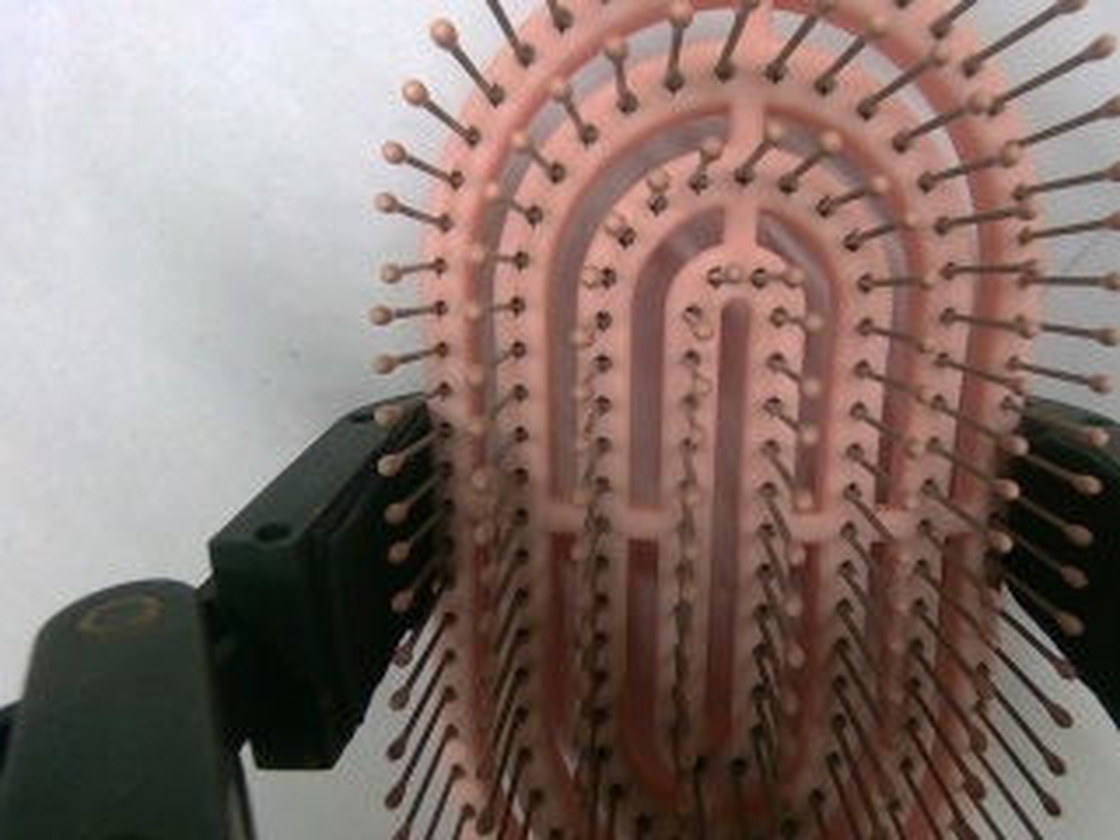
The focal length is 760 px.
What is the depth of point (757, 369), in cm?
7.7
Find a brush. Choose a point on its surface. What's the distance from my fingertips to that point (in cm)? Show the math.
Where the fingertips would meet: at (713, 464), depth ≈ 11.2 cm
Brush: at (712, 320), depth ≈ 7.6 cm
Ahead = object depth − fingertip depth = 7.6 − 11.2 = -3.6 cm
Right of the fingertips ≈ -0.3 cm
Down from the fingertips ≈ -1.6 cm
Straight-line distance = √(ahead² + right² + down²) = √((-3.6)² + (-0.3)² + (-1.6)²) = 4.0 cm
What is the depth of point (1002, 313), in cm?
7.6
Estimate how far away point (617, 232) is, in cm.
7.4
